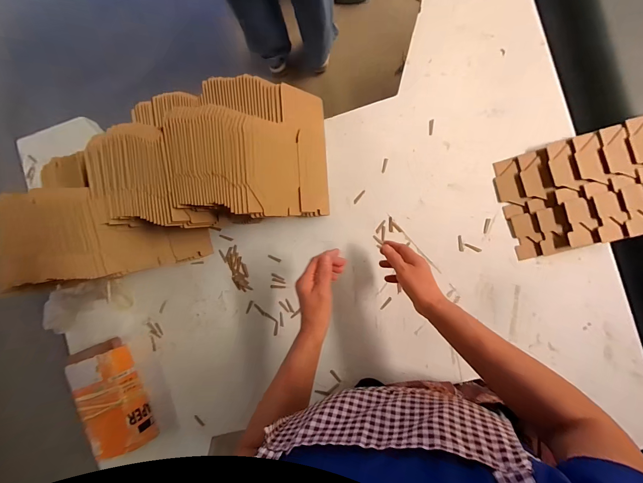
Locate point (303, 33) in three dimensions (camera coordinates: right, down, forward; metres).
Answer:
(-0.076, -0.886, 1.251)

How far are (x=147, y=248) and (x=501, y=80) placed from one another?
31.17 inches

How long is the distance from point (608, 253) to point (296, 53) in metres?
1.376

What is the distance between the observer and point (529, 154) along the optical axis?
22.95 inches

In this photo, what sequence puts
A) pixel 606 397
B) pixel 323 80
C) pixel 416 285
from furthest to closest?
pixel 323 80
pixel 606 397
pixel 416 285

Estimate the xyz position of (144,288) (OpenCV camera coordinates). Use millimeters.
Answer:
(-412, 110, 684)

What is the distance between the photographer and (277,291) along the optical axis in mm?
658

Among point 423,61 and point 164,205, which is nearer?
point 164,205

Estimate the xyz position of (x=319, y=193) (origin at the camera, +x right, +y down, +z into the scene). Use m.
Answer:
(-0.003, -0.099, 0.610)

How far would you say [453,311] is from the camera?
0.429m

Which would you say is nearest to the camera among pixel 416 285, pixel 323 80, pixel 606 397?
pixel 416 285

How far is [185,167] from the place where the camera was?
0.491 m

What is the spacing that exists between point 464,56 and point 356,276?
19.87 inches

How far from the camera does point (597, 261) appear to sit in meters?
0.573

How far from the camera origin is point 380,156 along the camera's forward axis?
621 millimetres

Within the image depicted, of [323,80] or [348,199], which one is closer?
[348,199]

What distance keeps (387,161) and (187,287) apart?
0.532 metres

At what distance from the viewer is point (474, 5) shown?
59.8 centimetres

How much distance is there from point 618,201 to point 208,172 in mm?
735

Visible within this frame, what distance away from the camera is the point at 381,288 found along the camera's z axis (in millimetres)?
630

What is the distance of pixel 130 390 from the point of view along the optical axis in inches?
25.68

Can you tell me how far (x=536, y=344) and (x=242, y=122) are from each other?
703mm

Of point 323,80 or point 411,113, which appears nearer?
point 411,113
